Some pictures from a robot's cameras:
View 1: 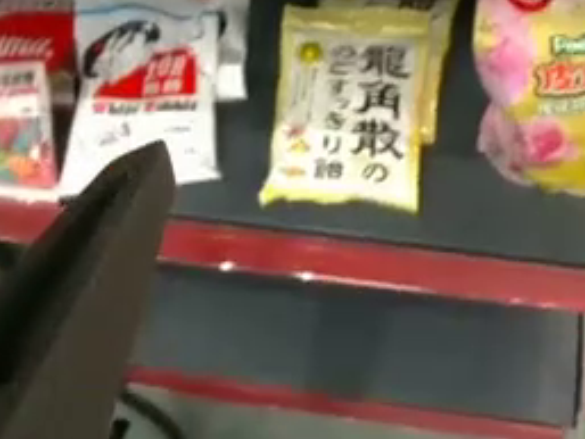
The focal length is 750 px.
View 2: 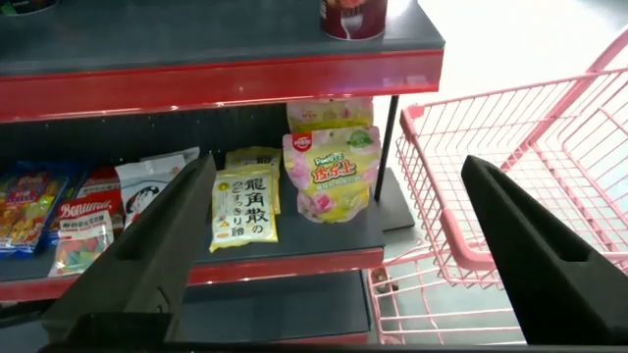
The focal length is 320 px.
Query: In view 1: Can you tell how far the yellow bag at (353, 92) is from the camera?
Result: From where the picture was taken, the yellow bag at (353, 92) is about 26.0 inches away.
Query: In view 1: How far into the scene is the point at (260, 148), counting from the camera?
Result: Relative to the camera, the point at (260, 148) sits at a depth of 26.7 inches.
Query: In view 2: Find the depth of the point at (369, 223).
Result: Looking through the camera, the point at (369, 223) is about 28.2 inches away.
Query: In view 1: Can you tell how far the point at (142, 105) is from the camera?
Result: Measured from the camera, the point at (142, 105) is 26.4 inches away.
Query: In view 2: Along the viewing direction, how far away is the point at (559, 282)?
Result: The distance from the camera to the point at (559, 282) is 2.8 inches.
